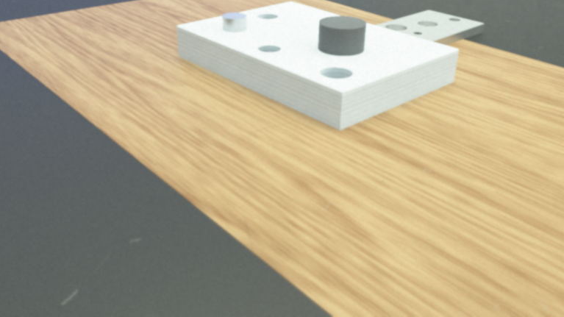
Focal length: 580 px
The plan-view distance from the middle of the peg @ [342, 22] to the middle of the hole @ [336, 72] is 5 cm.
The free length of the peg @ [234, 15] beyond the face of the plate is 1 cm.
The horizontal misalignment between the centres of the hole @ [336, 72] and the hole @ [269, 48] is 6 cm.
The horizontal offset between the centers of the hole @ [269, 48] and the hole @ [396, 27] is 16 cm.
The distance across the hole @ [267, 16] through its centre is 2 cm.
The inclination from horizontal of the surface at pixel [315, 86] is 89°.
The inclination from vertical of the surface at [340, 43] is 0°.
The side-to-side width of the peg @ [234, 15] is 2 cm.
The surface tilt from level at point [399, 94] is 90°.
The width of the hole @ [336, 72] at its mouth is 2 cm.
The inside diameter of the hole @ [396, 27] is 2 cm.
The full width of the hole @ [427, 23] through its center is 2 cm.
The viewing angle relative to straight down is 61°.
